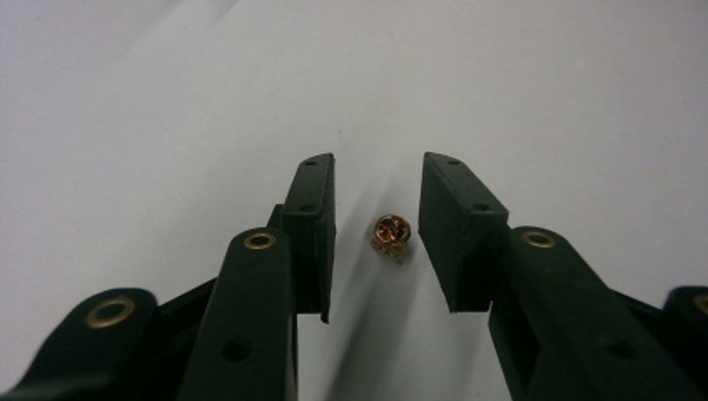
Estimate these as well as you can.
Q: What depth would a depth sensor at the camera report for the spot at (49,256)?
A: approx. 112 mm
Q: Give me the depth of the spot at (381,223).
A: approx. 114 mm
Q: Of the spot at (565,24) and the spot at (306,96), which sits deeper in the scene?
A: the spot at (565,24)
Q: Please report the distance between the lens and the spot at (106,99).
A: approx. 139 mm
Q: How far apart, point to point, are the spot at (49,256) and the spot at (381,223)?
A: approx. 104 mm
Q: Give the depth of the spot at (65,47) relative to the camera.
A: approx. 150 mm
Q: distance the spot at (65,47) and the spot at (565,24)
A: approx. 220 mm
